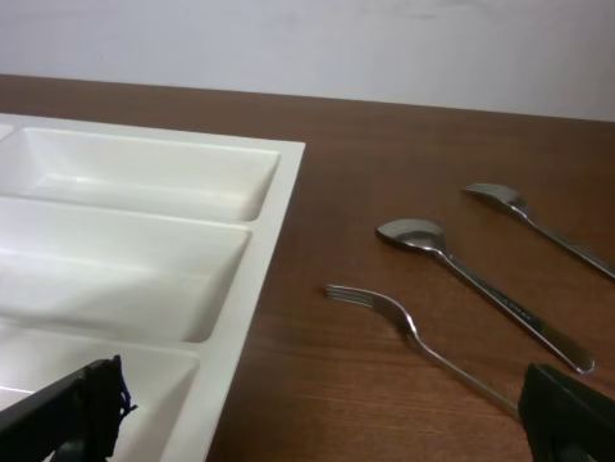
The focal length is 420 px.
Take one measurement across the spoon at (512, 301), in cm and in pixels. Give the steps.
Physical span ≈ 17.8 cm
Endpoints: (393, 221), (591, 355)
Apparent span = sqrt((591 - 393)^2 + (355 - 221)^2) = 239 px
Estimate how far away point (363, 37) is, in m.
0.539
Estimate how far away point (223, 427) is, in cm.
23.4
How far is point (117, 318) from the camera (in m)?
0.286
